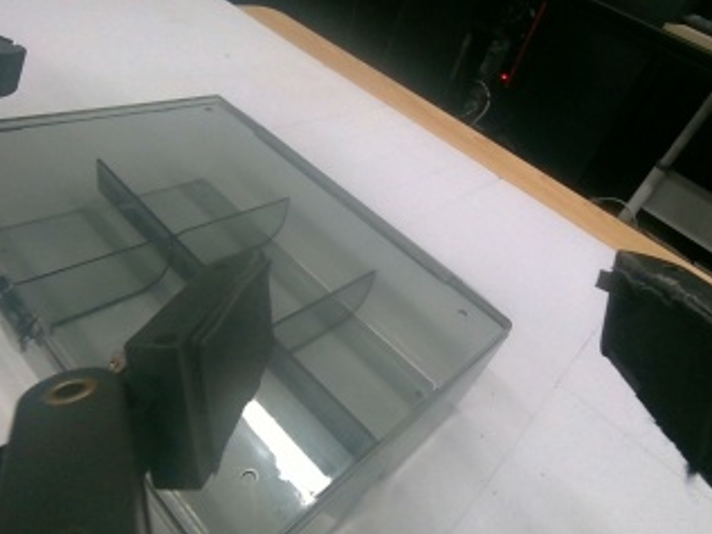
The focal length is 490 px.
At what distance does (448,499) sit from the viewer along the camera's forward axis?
0.170m

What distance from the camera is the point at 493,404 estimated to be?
205 mm

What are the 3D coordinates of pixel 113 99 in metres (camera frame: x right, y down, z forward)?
(-0.151, -0.105, 0.318)

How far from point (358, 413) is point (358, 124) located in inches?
10.03

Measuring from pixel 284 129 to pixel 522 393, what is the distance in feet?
0.772

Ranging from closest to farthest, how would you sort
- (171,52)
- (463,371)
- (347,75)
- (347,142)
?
1. (463,371)
2. (347,142)
3. (171,52)
4. (347,75)

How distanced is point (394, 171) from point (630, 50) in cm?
140.0

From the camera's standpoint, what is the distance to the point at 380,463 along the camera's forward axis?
0.146 m

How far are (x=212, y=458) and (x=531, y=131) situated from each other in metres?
1.911

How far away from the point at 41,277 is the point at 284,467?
12.3 cm

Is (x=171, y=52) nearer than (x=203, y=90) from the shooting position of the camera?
No

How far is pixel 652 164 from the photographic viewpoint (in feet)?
4.569

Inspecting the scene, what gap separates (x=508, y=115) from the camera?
1.919 m

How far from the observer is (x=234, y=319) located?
0.269ft

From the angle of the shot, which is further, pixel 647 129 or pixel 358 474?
pixel 647 129

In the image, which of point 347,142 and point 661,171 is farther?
point 661,171

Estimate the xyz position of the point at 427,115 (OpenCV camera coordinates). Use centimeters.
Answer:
(7.1, -14.9, 47.4)

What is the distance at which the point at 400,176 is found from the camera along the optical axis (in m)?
0.334

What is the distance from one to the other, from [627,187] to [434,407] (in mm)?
1588

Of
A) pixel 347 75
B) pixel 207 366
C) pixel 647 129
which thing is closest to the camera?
pixel 207 366

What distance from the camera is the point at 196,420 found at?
2.73 inches

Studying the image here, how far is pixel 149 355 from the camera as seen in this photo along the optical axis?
6.6 centimetres

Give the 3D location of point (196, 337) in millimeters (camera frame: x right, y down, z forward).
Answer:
(-22, 10, 70)
